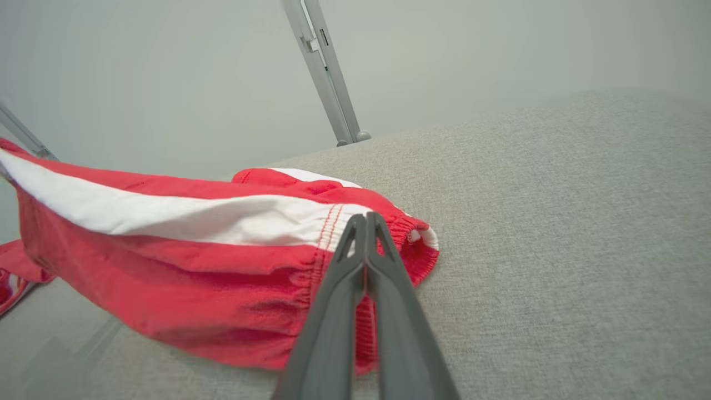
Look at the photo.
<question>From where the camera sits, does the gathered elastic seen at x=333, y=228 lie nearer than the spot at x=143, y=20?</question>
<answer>yes</answer>
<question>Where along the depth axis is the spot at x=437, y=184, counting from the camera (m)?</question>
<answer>0.277 meters</answer>
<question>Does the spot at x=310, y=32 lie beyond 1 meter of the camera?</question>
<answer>no</answer>
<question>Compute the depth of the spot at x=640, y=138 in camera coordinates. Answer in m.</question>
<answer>0.250 meters</answer>
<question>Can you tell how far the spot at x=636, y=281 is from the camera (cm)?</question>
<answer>15.7 centimeters</answer>
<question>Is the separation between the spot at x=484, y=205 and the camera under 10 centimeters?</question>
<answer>no</answer>
